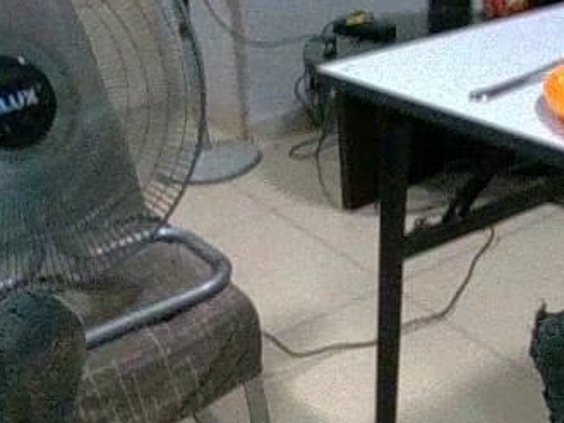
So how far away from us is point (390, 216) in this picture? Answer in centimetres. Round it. Roughly 81 cm.
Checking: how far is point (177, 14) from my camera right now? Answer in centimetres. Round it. Maybe 81 cm.
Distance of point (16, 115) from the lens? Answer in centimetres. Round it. That's 72 cm.
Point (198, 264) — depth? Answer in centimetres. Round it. Depth: 95 cm.
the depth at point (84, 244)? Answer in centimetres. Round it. Around 84 cm.
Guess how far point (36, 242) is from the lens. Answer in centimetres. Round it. It's 80 cm away.
